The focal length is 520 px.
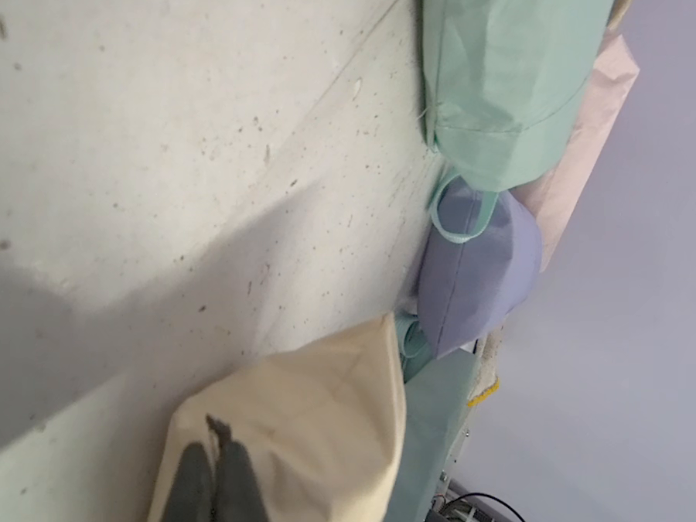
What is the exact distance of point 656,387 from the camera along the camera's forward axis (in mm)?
766

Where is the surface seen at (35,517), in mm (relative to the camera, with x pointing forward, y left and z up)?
(94, 59, -45)

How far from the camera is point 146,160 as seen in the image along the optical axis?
3.25 inches

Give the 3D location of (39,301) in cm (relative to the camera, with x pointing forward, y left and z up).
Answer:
(7.5, 4.8, -0.7)

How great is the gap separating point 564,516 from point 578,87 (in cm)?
83.1

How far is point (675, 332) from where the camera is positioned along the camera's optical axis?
73.2cm

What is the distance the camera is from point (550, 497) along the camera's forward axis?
0.892 m

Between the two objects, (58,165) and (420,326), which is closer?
(58,165)

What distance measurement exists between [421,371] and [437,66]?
16.1 centimetres

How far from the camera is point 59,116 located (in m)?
0.064

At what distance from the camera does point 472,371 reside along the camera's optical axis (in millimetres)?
306

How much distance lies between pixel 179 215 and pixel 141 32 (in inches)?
1.40

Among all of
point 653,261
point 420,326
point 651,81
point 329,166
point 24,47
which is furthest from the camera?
point 653,261

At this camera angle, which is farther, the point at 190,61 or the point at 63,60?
the point at 190,61

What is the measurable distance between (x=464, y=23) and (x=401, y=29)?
1.8 centimetres

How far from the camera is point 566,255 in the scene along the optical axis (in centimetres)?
74.7

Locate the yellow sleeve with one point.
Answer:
(325, 443)

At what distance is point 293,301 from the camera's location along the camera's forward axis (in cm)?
16.0
